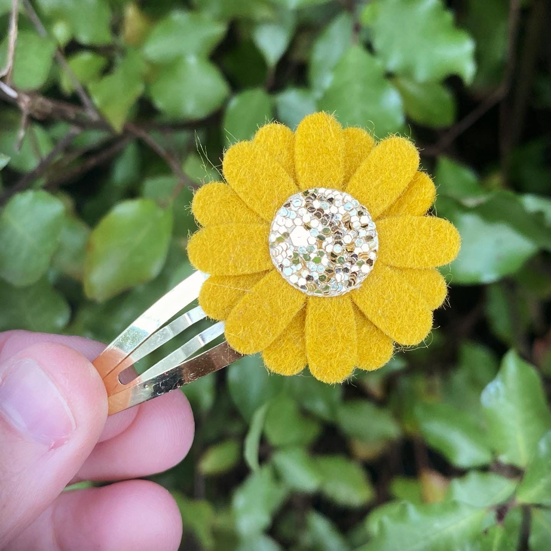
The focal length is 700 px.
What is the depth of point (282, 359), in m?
0.119
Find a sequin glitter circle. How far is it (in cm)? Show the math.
Location: (323, 242)
Endpoints: (284, 204), (363, 280)
Size in pixels = √((363 - 284)² + (280 - 204)²) = 110 px
Real size ≈ 1.8 cm
Depth = focal length · real size / size in pixels = 700 · 1.8 / 110 = 11.5 cm
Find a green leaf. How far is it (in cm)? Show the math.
Location: (126, 247)
Endpoints: (90, 297), (158, 206)
Size in pixels = √((158 - 90)² + (297 - 206)²) = 114 px
Real size ≈ 2.5 cm
Depth = focal length · real size / size in pixels = 700 · 2.5 / 114 = 15.4 cm
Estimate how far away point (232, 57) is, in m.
0.193
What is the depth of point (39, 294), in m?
0.163
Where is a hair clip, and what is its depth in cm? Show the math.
Location: (298, 261)
Endpoints: (105, 382), (430, 178)
Size in pixels = √((430 - 105)² + (382 - 178)²) = 384 px
Real size ≈ 6.5 cm
Depth = focal length · real size / size in pixels = 700 · 6.5 / 384 = 11.8 cm
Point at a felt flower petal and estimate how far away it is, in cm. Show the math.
Location: (330, 337)
Endpoints: (329, 299), (333, 382)
Size in pixels = √((333 - 329)² + (382 - 299)²) = 83 px
Real size ≈ 1.4 cm
Depth = focal length · real size / size in pixels = 700 · 1.4 / 83 = 11.8 cm
